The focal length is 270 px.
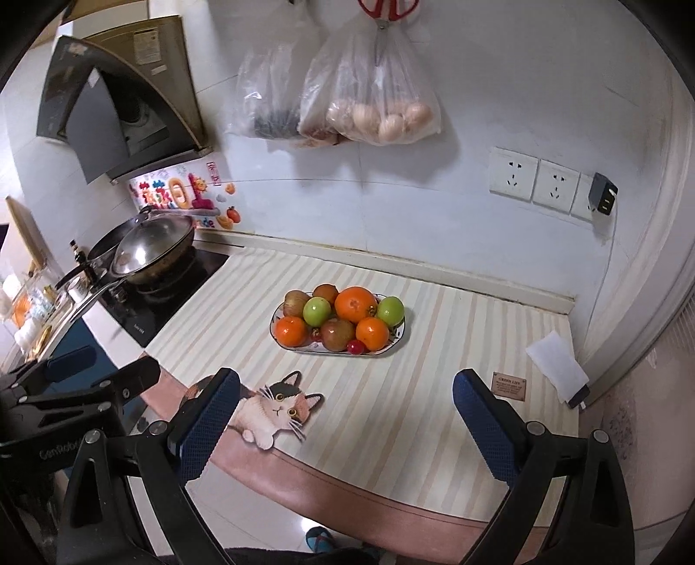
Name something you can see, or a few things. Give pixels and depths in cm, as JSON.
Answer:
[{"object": "striped mat", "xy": [434, 412], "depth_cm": 40.8}, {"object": "fruit plate", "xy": [393, 340], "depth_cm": 49.9}]

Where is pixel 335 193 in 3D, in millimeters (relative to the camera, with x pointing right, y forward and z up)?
(-22, 589, 236)

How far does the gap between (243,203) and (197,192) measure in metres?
0.221

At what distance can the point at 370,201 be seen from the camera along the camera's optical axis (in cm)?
57.0

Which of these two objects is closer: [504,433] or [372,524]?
[504,433]

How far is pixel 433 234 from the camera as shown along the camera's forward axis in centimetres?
56.2

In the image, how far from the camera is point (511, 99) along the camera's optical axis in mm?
293

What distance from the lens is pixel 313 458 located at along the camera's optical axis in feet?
1.221

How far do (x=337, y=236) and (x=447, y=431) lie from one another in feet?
1.700

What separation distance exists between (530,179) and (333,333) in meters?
0.468

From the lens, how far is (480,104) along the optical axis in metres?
0.327

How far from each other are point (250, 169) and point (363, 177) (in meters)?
0.319

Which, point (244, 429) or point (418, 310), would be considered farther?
point (418, 310)

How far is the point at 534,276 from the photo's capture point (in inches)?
19.81

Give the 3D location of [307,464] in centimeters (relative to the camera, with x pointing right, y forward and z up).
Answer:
(-6.0, 36.5, -27.0)

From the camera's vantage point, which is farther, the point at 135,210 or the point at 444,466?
the point at 135,210

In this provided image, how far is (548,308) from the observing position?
52.0 centimetres

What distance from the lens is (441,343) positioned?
50.8 cm
